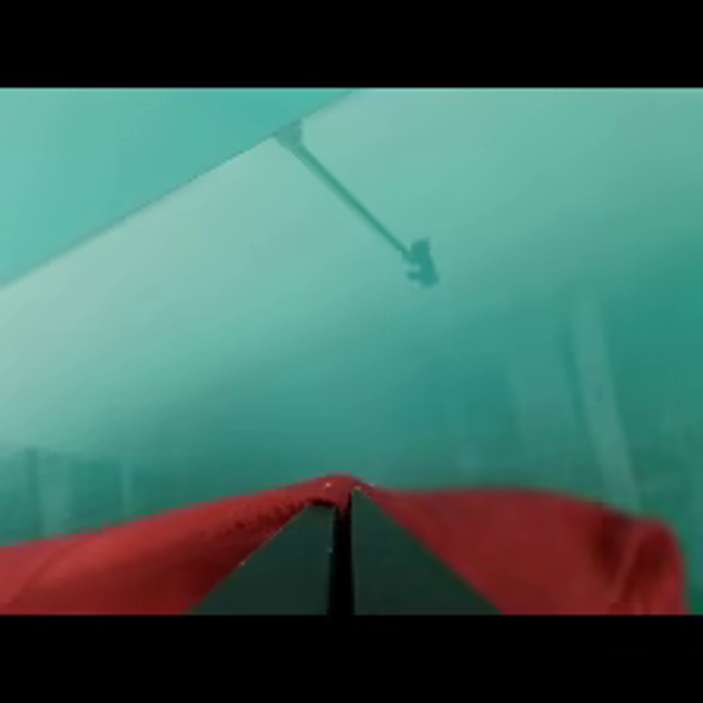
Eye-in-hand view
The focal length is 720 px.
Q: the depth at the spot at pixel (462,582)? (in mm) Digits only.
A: 114
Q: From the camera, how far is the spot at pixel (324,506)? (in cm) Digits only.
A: 15.0
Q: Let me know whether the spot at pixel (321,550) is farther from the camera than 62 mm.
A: yes
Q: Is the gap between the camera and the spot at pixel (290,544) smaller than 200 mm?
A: yes
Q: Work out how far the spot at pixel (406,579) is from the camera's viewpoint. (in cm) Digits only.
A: 11.6
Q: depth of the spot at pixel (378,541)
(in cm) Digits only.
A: 13.1
